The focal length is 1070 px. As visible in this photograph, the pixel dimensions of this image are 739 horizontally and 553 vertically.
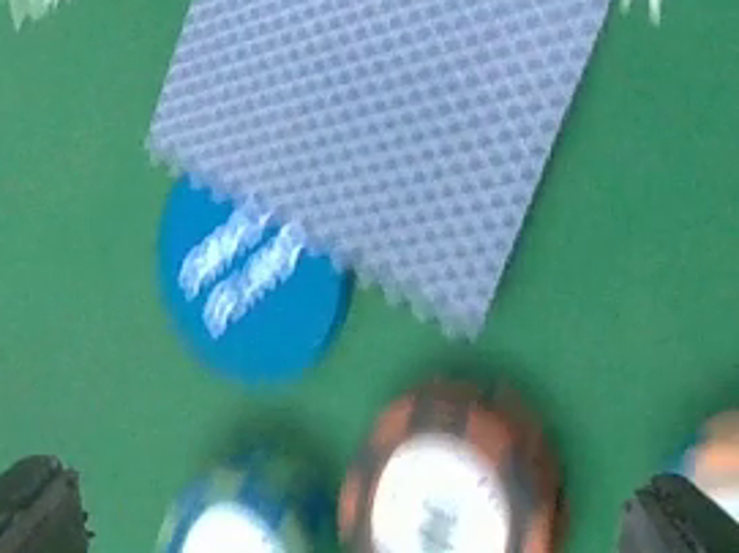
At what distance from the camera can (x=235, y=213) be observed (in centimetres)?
21.0

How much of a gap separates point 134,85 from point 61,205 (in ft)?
0.121

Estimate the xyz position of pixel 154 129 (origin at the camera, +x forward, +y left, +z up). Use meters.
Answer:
(0.222, 0.045, 0.031)

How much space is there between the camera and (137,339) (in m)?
0.237

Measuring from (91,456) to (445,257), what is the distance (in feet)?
0.358

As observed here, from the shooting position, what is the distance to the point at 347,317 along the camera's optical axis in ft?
0.665

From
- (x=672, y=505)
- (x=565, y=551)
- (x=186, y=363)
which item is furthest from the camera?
(x=186, y=363)

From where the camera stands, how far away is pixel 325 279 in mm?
199

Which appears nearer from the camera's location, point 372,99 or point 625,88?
point 625,88

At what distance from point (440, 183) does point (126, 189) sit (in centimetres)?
8.3

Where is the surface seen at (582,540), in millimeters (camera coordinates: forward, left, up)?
(181, -35, -43)

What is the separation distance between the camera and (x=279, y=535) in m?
0.204

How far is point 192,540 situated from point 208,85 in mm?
89

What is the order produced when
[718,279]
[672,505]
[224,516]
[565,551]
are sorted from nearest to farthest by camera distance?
[672,505] < [718,279] < [565,551] < [224,516]

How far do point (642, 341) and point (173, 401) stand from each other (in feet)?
0.349

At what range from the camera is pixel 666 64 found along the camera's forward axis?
163 mm

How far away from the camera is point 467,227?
0.183 m

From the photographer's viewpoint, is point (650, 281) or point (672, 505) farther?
point (650, 281)

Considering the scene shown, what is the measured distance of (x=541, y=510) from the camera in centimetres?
17.8

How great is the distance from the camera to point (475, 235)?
0.183m

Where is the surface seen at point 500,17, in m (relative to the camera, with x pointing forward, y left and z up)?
(0.175, -0.022, 0.043)

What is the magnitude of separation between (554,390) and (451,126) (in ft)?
0.155

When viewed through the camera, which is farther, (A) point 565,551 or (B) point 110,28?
(B) point 110,28
